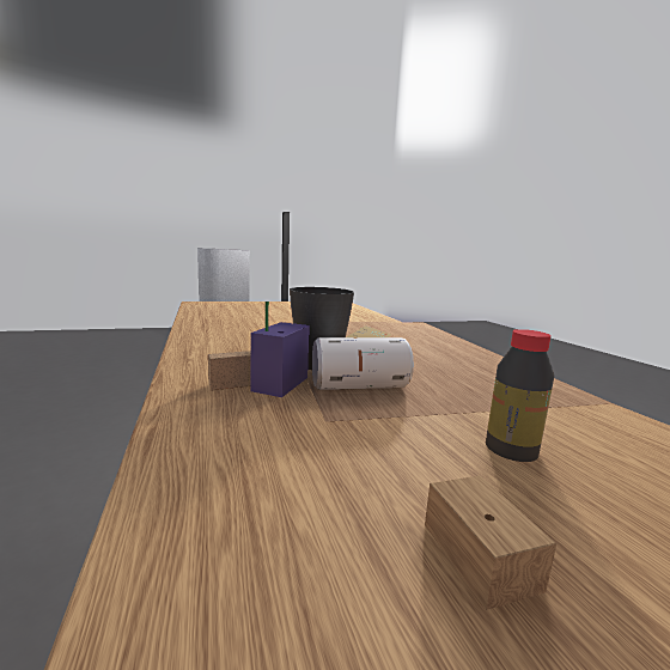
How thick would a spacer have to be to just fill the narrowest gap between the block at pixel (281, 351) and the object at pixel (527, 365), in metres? approximately 0.227 metres
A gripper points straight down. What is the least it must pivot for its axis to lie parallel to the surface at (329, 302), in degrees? approximately 6 degrees
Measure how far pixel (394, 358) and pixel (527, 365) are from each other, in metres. approximately 0.167 metres
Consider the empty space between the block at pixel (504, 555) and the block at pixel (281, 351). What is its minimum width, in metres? approximately 0.235 metres
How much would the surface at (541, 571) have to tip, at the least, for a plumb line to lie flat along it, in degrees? approximately 0 degrees
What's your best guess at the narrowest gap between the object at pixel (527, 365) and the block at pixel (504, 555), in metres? approximately 0.095 metres
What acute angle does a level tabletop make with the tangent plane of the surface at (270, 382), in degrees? approximately 90 degrees
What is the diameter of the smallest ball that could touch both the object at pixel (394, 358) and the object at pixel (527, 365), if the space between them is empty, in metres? approximately 0.117 metres
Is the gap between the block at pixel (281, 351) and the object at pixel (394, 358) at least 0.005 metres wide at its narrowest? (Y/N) Y
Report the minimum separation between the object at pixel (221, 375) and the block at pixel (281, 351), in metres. approximately 0.006 metres
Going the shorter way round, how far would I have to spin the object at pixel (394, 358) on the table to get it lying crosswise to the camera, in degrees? approximately 10 degrees
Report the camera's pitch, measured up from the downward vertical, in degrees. approximately 77 degrees
